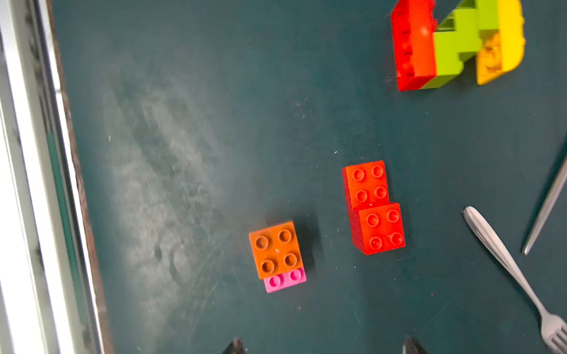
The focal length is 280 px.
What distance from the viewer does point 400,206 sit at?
23.9 centimetres

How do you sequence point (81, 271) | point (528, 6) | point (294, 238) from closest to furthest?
point (294, 238) < point (81, 271) < point (528, 6)

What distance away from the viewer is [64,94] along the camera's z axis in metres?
0.240

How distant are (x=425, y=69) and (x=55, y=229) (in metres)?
0.306

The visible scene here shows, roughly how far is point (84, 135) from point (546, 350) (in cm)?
45.3

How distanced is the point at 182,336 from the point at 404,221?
20.9cm

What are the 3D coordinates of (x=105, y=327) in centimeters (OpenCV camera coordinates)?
(-13.7, 11.0, 22.6)

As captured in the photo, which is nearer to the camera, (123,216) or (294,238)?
(294,238)

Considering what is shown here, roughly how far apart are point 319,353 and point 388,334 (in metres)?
0.065

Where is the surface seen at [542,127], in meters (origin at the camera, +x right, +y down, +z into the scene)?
(0.255, -0.046, 0.247)

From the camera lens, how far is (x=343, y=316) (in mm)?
231

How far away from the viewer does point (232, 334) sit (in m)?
0.228

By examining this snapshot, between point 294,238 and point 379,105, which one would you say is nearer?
point 294,238

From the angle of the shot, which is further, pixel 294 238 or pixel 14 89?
pixel 14 89

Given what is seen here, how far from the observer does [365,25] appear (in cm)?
24.9

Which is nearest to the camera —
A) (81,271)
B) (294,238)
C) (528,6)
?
(294,238)

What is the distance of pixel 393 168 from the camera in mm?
241

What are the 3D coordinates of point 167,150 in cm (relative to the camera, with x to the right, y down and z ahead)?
(-9.1, -1.9, 23.7)

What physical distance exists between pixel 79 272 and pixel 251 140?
16.3cm

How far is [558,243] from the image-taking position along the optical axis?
0.240 m

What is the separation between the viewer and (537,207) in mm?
242

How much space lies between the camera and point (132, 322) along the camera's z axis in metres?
0.228

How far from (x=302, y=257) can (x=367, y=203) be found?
7.0 centimetres
